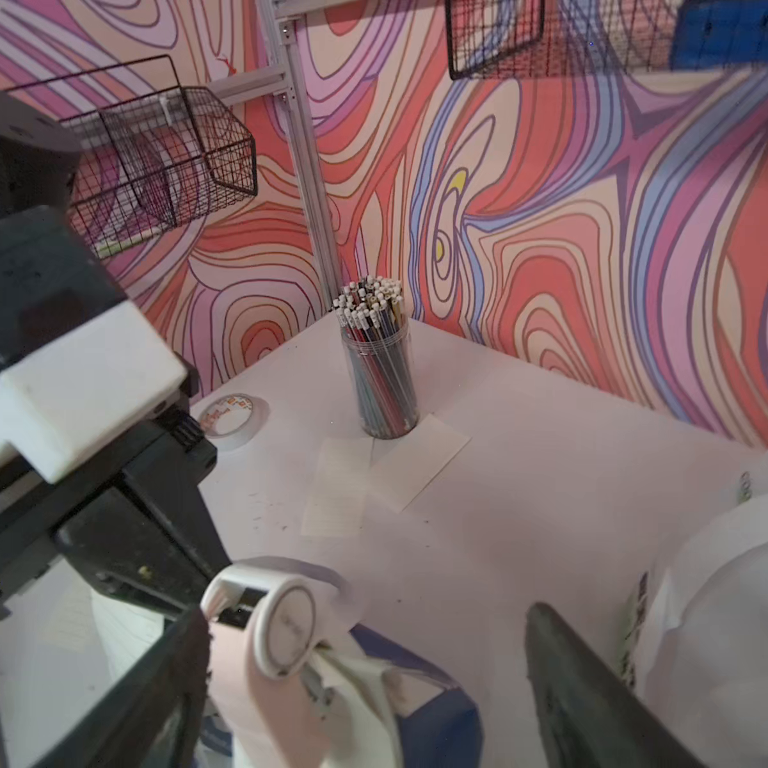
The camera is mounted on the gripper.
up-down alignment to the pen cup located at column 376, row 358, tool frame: Down: 11.2 cm.
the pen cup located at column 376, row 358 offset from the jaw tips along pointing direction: 39.9 cm.
